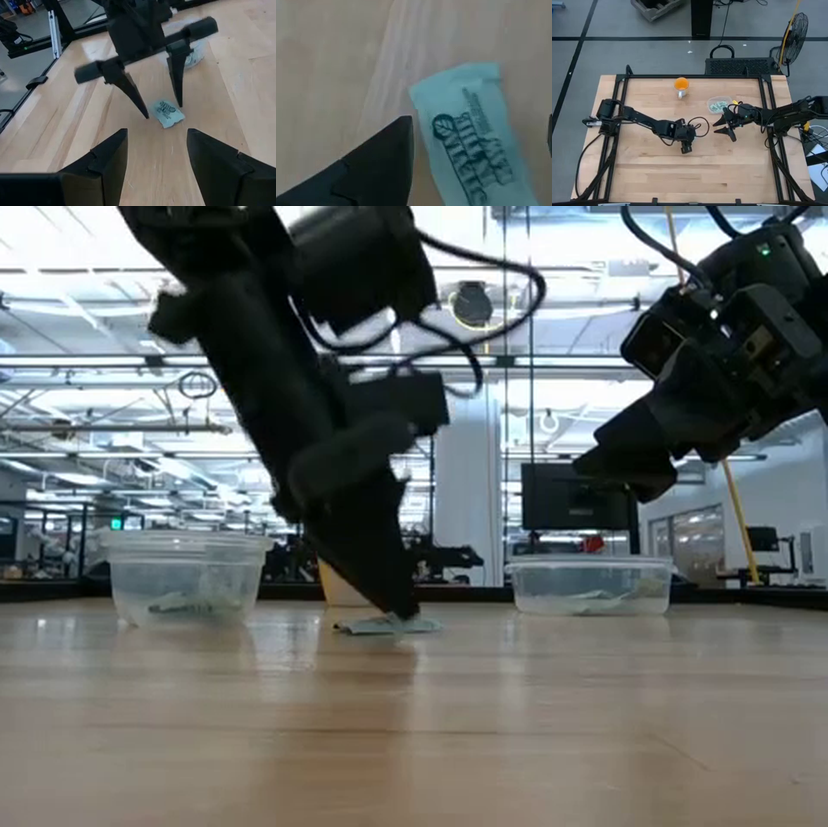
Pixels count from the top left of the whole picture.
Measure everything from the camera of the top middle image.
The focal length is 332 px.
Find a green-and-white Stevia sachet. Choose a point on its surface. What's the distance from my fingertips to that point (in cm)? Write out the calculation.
Where the fingertips would meet: at (479, 125), depth ≈ 11.0 cm
Green-and-white Stevia sachet: at (476, 151), depth ≈ 11.2 cm
Ahead = object depth − fingertip depth = 11.2 − 11.0 = 0.2 cm
Right of the fingertips ≈ -0.1 cm
Down from the fingertips ≈ 0.9 cm
Total distance = √(ahead² + right² + down²) = √(0.2² + (-0.1)² + 0.9²) = 0.9 cm
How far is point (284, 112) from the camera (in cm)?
11.8
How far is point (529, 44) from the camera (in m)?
0.118
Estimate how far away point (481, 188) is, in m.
0.110
